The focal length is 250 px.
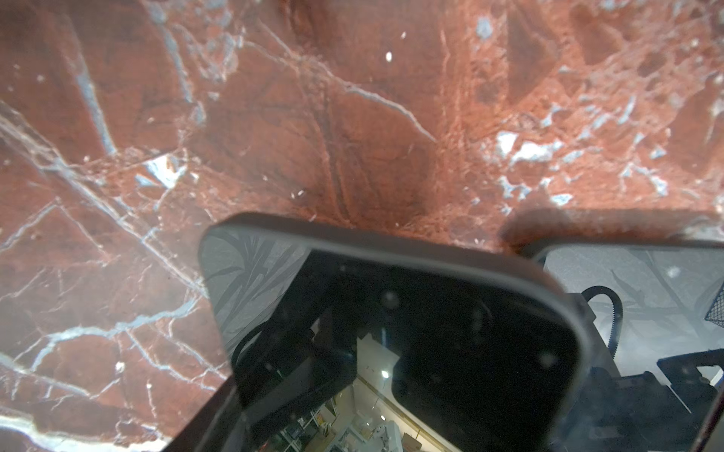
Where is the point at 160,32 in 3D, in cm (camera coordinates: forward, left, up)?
(7.4, 5.8, 5.2)

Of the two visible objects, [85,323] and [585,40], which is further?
[85,323]

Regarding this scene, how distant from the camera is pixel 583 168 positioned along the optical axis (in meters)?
0.079

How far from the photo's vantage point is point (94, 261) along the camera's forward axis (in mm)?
91

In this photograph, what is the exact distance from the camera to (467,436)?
0.193 feet

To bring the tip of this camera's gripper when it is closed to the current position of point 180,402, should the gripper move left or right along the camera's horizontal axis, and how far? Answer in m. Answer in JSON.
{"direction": "left", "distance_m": 0.074}

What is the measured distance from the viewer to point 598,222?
82mm

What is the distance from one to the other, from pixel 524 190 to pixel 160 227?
12.2 cm

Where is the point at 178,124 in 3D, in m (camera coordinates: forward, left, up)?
(0.079, 0.057, 0.029)

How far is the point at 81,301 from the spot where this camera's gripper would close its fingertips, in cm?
10.7

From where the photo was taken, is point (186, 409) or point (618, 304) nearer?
point (618, 304)

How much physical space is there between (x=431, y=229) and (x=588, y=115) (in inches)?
2.17

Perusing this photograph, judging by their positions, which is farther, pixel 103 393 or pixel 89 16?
pixel 103 393

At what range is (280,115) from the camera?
3.06 inches

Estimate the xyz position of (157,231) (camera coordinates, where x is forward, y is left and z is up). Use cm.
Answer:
(8.8, 7.0, -0.2)

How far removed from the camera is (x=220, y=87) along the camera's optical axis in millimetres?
76

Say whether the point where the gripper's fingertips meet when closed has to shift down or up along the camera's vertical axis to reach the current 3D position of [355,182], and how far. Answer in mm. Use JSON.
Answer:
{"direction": "up", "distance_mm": 64}

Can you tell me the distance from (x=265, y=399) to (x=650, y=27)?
0.141 meters

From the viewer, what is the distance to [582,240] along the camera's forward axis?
0.276 feet

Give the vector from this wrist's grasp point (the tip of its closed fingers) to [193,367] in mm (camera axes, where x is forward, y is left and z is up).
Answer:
(6, 65, -2)

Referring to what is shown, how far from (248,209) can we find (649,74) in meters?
0.125

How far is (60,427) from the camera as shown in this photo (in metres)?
0.110

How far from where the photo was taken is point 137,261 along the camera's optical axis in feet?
0.297

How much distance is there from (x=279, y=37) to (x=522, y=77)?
7.1 centimetres

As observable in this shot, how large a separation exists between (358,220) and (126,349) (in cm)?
10.4
